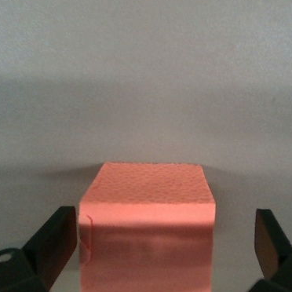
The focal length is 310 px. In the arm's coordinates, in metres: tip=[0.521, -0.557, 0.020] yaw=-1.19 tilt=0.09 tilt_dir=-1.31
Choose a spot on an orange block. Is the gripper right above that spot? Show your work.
Orange block: at (148, 226)
Spot straight below the gripper: (166, 226)
Error right in the image ≈ -0.009 m
Error up in the image ≈ 0.016 m
Image right, in the arm's axes = (cos(yaw), sin(yaw)) = (cos(-1.19), sin(-1.19)) = (0.372, -0.928)
Image up, in the arm's axes = (-sin(yaw), cos(yaw)) = (0.928, 0.372)
Move = error right × image right + error up × image up = -0.009 × (0.372, -0.928) + 0.016 × (0.928, 0.372) = (0.012, 0.014) m
Goal = tip + move = (0.521, -0.557) + (0.012, 0.014) = (0.533, -0.543) m
Length of the move = √(0.012² + 0.014²) = 0.018 m
Lined up (within 0.02 m)? 0.018 < 0.02, so yes
